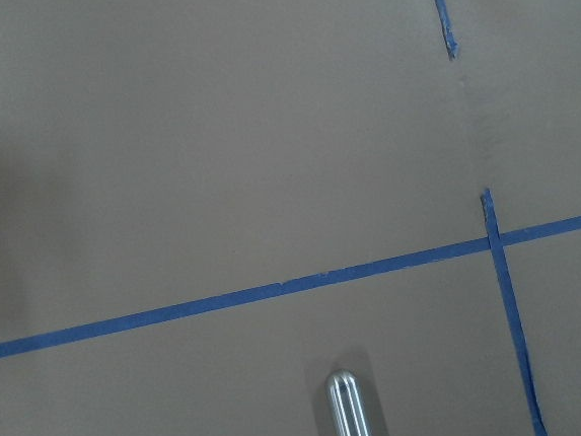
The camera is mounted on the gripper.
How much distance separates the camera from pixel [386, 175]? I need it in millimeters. 356 mm.
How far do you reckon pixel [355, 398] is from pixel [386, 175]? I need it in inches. 6.5 in.
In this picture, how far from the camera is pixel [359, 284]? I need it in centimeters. 34.7 cm.
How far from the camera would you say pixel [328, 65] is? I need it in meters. 0.362 m.
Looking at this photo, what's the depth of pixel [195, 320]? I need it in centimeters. 33.9 cm.
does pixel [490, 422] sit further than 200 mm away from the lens Yes.
